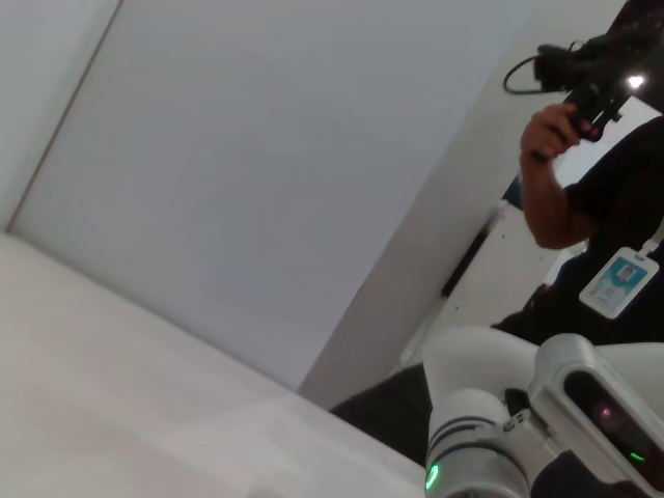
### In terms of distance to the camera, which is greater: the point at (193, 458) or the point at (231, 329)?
The point at (231, 329).

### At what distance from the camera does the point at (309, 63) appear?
66.6 centimetres.

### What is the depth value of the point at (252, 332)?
74.8 centimetres.

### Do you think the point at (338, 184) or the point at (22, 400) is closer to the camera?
The point at (22, 400).

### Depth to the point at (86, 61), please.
68.5 centimetres.

